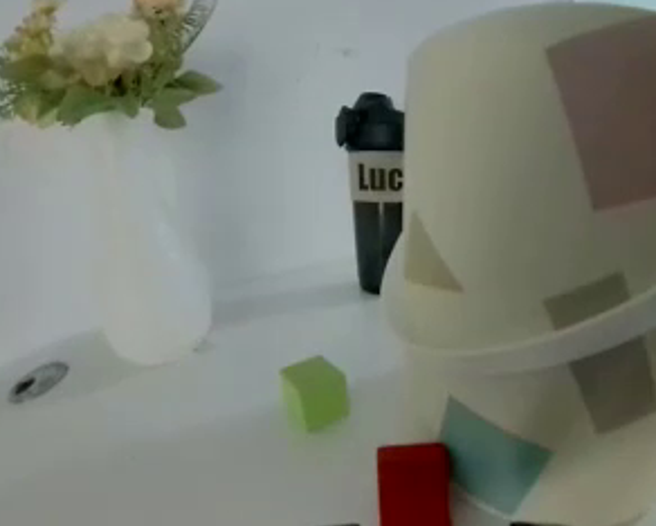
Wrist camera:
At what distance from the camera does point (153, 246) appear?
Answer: roughly 11.6 in
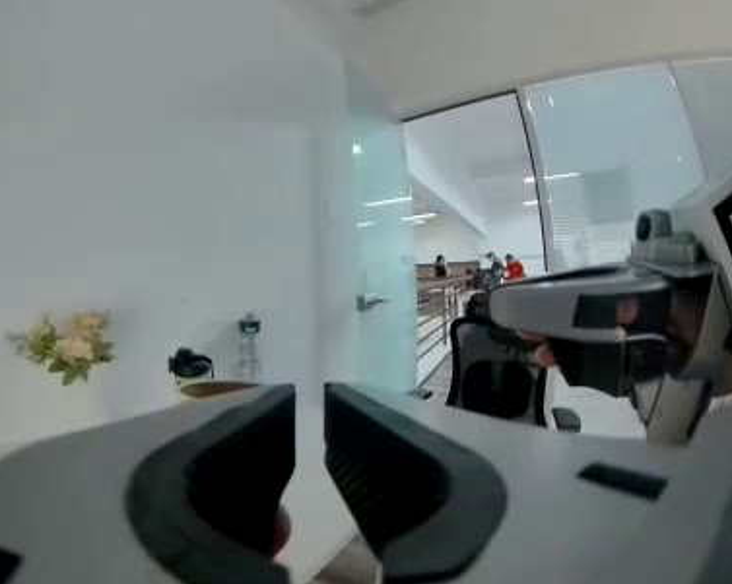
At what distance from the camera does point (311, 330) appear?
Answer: roughly 48.6 in
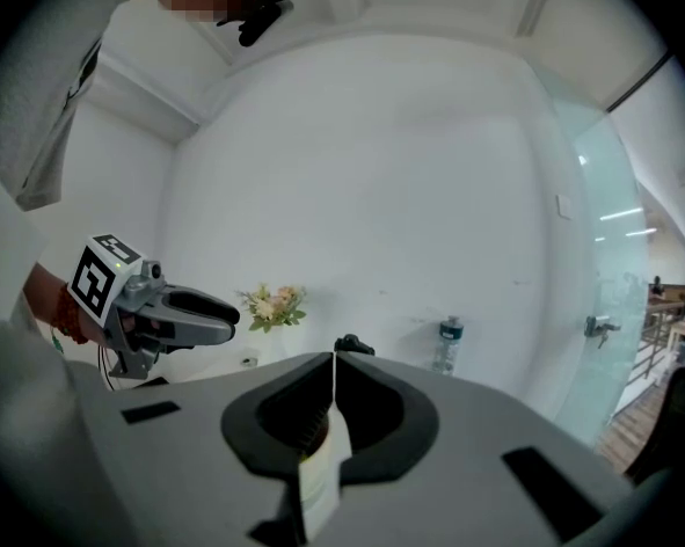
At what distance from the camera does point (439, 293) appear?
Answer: roughly 20.3 in
